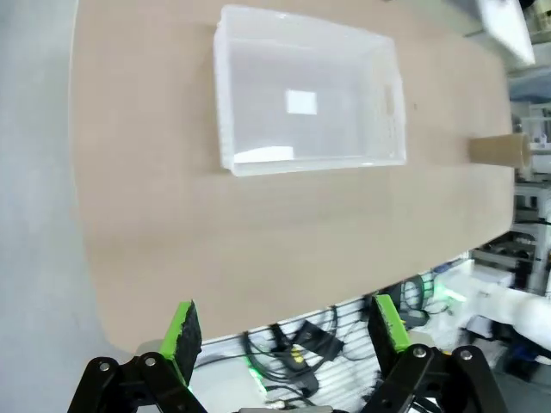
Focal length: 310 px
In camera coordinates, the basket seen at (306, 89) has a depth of 18.0 in.
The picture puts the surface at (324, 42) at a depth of 17.4 in.
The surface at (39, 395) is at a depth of 22.3 in.
